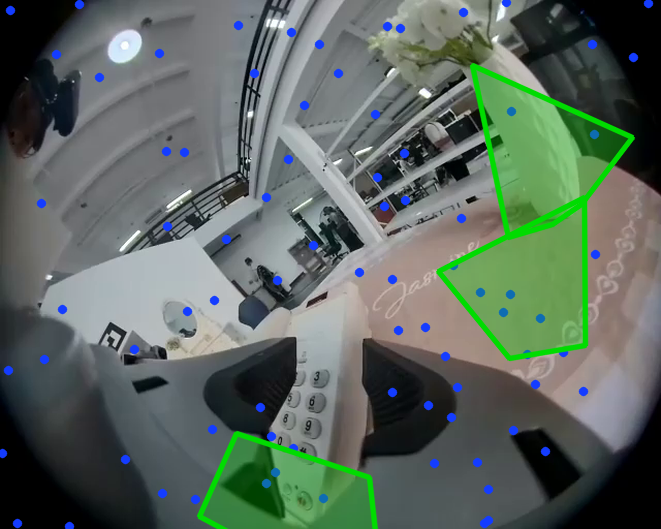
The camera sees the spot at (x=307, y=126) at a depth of 238 centimeters.
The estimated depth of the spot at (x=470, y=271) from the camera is 14 centimeters.
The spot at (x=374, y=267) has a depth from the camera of 34 centimeters.
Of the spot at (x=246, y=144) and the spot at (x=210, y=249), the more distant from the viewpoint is the spot at (x=210, y=249).
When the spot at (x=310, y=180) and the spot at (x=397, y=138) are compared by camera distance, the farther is the spot at (x=310, y=180).
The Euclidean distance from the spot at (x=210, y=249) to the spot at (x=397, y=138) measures 471 centimeters.
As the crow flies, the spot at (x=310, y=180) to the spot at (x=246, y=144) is 249 centimeters.
